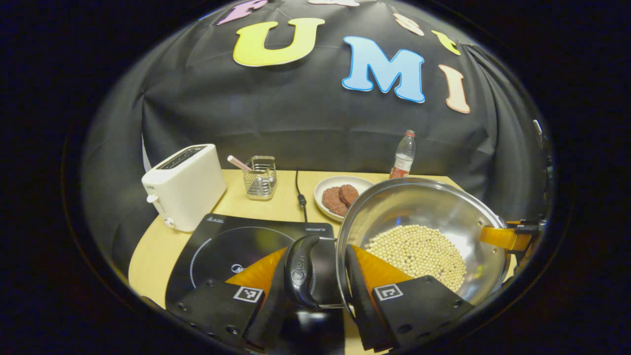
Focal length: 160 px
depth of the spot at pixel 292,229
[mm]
That's 282 millimeters.
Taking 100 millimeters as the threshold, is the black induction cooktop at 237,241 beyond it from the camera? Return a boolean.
true
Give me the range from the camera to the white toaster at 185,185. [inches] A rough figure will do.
Close to 10 inches.
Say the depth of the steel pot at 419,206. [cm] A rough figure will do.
It's about 22 centimeters away.
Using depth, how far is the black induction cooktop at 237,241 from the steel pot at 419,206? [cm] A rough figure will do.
~33 centimeters
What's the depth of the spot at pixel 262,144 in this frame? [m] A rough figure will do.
Its depth is about 0.55 meters.
